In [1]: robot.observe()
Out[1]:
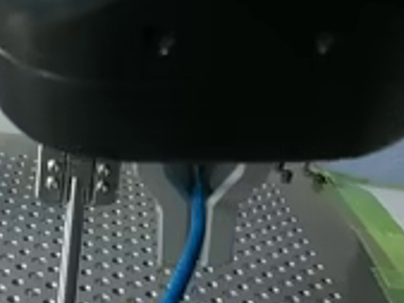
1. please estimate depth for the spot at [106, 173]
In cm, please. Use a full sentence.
The depth at the spot at [106, 173] is 28.0 centimeters.
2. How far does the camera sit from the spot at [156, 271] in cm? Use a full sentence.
The spot at [156, 271] sits 45.9 centimeters from the camera.
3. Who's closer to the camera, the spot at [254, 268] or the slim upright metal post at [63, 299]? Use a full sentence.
From the camera's viewpoint, the closer of the spot at [254, 268] and the slim upright metal post at [63, 299] is the slim upright metal post at [63, 299].
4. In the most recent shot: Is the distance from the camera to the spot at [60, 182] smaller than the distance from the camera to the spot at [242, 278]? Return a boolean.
True
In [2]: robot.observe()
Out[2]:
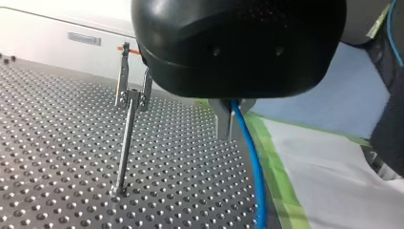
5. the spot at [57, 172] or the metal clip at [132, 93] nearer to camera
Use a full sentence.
Of the metal clip at [132, 93] and the spot at [57, 172], the one nearer the lens is the metal clip at [132, 93].
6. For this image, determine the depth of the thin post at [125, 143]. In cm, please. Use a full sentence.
From the viewpoint of this photo, the thin post at [125, 143] is 31.1 centimeters away.
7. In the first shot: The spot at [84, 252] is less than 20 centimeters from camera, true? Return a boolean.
False
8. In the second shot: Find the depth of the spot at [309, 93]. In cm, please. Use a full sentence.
Along the camera's viewing axis, the spot at [309, 93] is 94.8 centimeters out.
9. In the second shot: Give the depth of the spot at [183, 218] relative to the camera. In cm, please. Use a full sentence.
From where the picture was taken, the spot at [183, 218] is about 31.8 centimeters away.
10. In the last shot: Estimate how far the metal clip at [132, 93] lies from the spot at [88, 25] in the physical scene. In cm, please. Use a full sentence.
The real-world distance between the spot at [88, 25] and the metal clip at [132, 93] is approximately 91.3 centimeters.
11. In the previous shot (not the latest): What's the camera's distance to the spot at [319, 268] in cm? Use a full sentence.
The estimated depth of the spot at [319, 268] from the camera is 50.5 centimeters.
